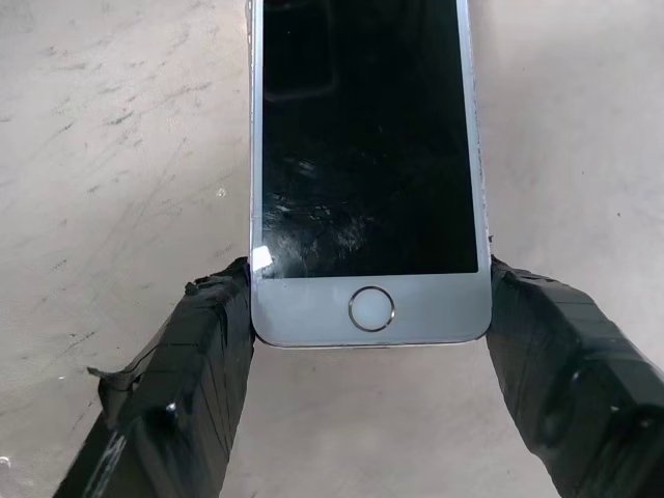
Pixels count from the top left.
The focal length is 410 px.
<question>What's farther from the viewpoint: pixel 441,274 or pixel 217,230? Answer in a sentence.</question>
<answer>The more distant is pixel 217,230.</answer>
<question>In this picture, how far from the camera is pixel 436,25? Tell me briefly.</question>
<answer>Around 10.3 cm.</answer>
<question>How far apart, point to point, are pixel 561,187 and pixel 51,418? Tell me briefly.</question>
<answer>Around 15.7 cm.</answer>
